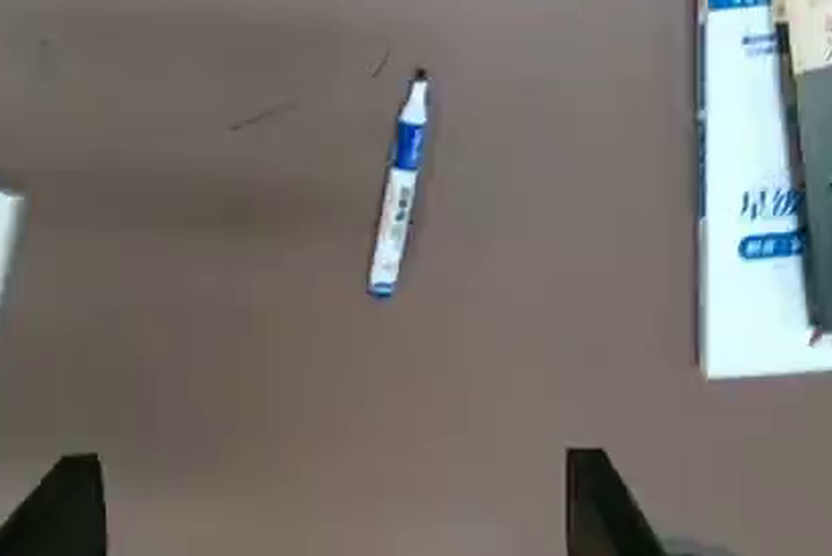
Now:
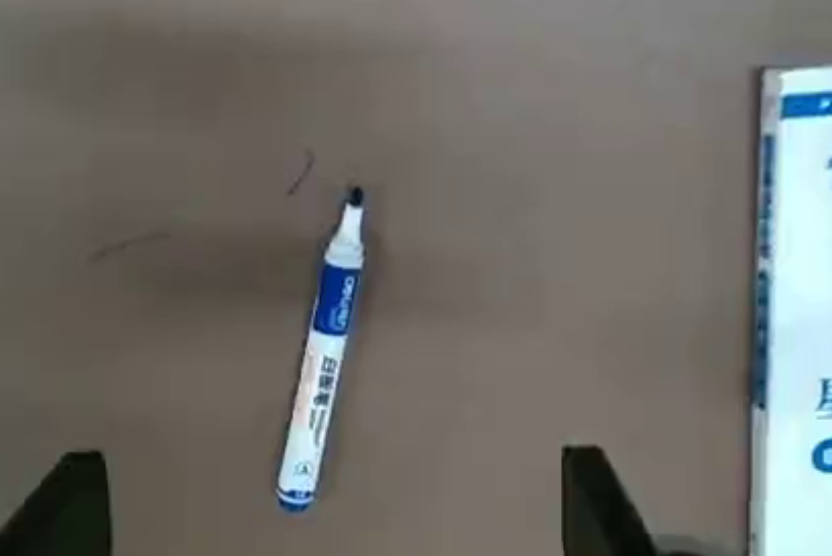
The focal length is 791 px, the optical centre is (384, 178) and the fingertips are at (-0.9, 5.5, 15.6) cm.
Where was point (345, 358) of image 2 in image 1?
[416, 187]
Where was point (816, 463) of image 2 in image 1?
[741, 253]
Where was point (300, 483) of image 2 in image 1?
[385, 278]
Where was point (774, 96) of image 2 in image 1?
out of view
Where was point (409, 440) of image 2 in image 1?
[461, 246]
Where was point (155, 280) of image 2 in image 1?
[282, 137]
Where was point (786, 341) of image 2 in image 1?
[716, 167]
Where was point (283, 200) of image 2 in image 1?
[369, 80]
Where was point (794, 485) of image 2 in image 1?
[727, 270]
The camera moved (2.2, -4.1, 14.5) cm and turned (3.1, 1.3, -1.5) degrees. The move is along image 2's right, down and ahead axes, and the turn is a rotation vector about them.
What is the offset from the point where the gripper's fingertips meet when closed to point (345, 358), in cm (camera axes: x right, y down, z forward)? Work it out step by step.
Same point in image 1: (416, 187)
Lens distortion: small
Corrected for the turn = (416, 187) rotated by (-3.1, -1.3, 1.5) degrees = (397, 230)
Parallax in y = 230 - 358 = -128 px
Pixels from centre = 230 - 178 = 52 px
Depth = (focal length × move down - pixels from centre × move ahead) / parallax = (791 × (-4.1) - 52 × 14.5) / (-128) = (-3243.1 - 754) / (-128) = -3997.1 / (-128) = 31.2 cm
Right of the camera = (x - centre x) × depth / focal length = (345 - 384) × 31.2 / 791 = -1.5 cm
Down from the camera = (y - centre y) × depth / focal length = (358 - 178) × 31.2 / 791 = 7.1 cm
Offset = (right, down, depth) - fingertips = (-1.5, 7.1, 31.2) - (-0.9, 5.5, 15.6) = (-0.6, 1.6, 15.6) cm
Between the fingers? no
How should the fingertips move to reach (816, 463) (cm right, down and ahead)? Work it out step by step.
Same point in image 1: (741, 253)
Lens distortion: small
Corrected for the turn = (741, 253) rotated by (-3.1, -1.3, 1.5) degrees = (719, 305)
Parallax in y = 305 - 463 = -158 px
Pixels from centre = 305 - 178 = 127 px
Depth = (focal length × move down - pixels from centre × move ahead) / parallax = (791 × (-4.1) - 127 × 14.5) / (-158) = (-3243.1 - 1841.5) / (-158) = -5084.6 / (-158) = 32.2 cm
Right of the camera ≈ 17.8 cm
Down from the camera ≈ 11.7 cm
Offset = (right, down, depth) - fingertips = (17.8, 11.7, 32.2) - (-0.9, 5.5, 15.6) = (18.7, 6.2, 16.6) cm
Between the fingers? no
